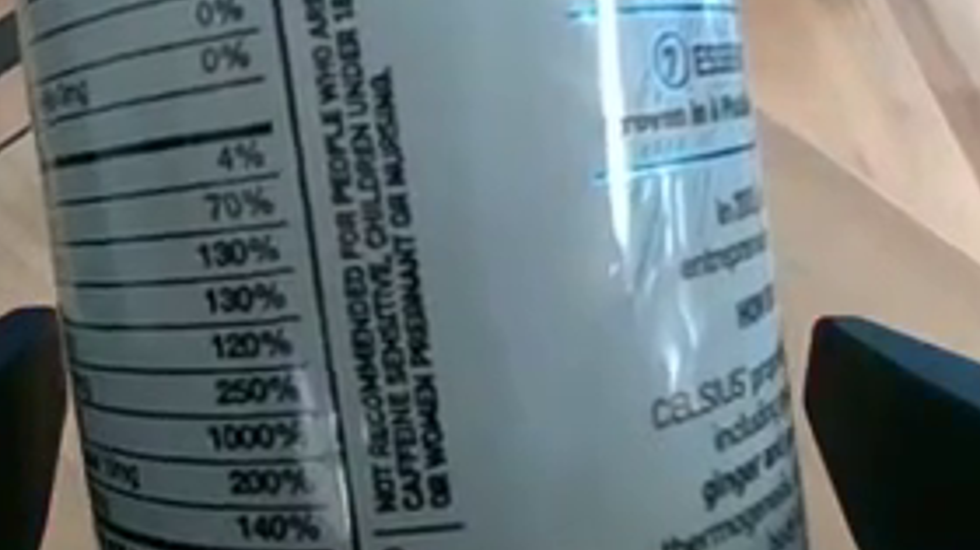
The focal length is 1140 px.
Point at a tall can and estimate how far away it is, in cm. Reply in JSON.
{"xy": [393, 120], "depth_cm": 6.9}
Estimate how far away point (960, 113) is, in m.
0.48
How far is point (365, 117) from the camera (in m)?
0.07
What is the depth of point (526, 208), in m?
0.07
